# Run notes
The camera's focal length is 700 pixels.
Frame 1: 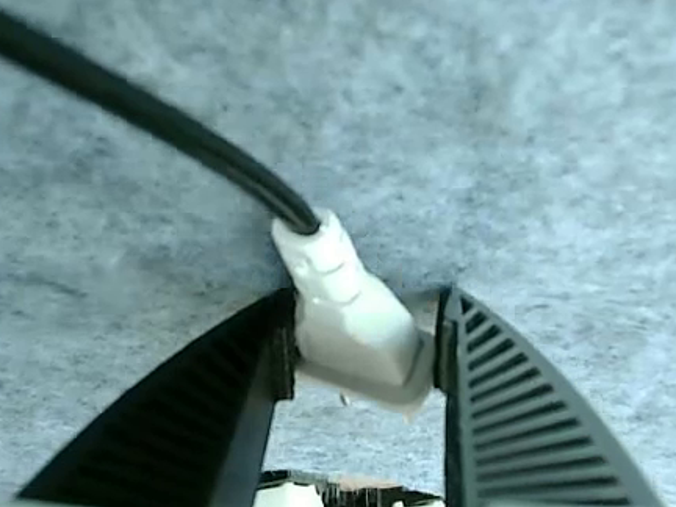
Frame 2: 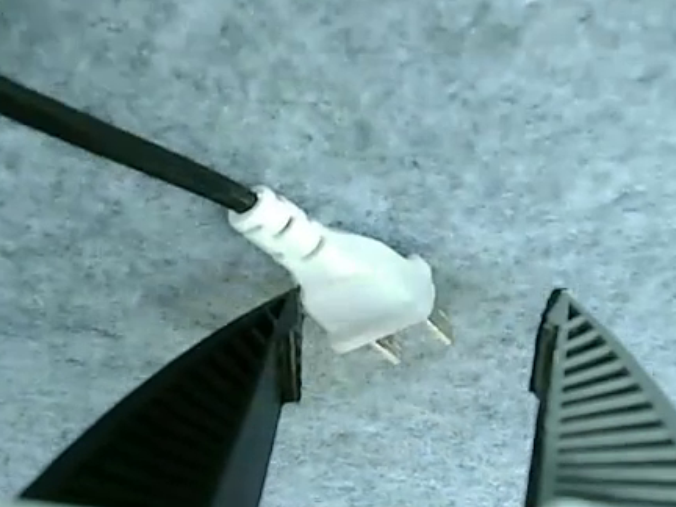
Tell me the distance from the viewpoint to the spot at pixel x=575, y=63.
10 centimeters.
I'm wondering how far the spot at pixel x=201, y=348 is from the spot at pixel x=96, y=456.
3 centimeters.
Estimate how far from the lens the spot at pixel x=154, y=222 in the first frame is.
10 centimeters.
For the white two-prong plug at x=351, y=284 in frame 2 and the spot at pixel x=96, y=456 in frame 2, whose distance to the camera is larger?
The white two-prong plug at x=351, y=284 in frame 2.
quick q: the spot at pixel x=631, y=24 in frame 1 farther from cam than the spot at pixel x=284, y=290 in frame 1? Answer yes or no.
No.
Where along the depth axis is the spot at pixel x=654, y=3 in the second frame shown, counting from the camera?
9 centimeters.
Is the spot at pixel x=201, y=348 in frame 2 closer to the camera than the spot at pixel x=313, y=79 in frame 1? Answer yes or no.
No.
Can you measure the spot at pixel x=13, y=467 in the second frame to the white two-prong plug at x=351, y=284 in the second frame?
14 centimeters.
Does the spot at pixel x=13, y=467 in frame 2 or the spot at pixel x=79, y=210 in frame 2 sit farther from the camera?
The spot at pixel x=13, y=467 in frame 2.
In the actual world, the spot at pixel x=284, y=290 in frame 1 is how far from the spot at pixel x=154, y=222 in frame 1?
3 centimeters.
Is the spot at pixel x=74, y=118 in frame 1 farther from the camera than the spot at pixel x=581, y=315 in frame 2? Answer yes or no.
No.
